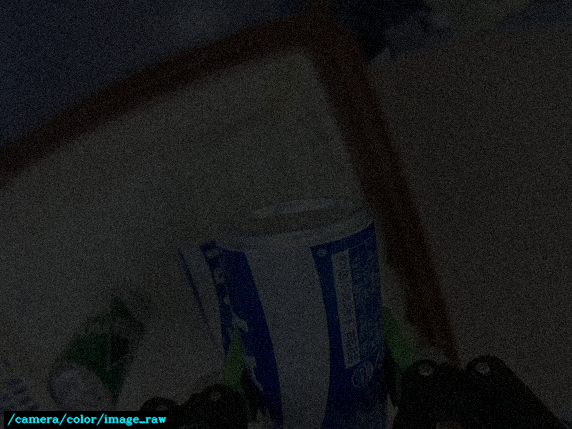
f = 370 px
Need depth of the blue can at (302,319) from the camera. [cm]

approximately 9.6cm

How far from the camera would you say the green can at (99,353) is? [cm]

approximately 21.6cm

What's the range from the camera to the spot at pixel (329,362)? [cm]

approximately 9.8cm

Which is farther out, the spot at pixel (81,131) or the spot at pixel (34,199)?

the spot at pixel (34,199)

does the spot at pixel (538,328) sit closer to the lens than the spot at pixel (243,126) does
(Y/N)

N

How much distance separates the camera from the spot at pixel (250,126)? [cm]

approximately 32.1cm

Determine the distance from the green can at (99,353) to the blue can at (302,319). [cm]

approximately 18.9cm

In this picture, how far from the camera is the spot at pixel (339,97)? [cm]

approximately 12.2cm

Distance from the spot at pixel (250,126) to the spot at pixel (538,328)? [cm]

approximately 44.0cm

